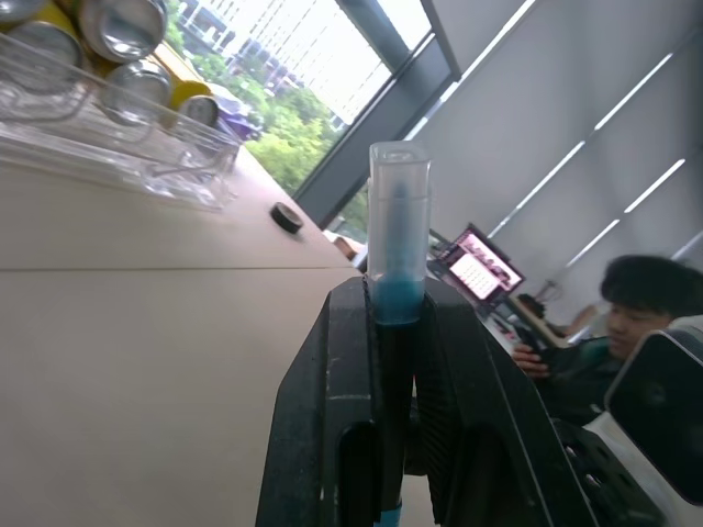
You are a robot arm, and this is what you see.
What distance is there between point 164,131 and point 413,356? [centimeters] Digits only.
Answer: 33.8
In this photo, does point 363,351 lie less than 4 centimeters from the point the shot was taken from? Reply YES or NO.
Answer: NO.
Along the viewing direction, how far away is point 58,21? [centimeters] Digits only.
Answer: 26.3
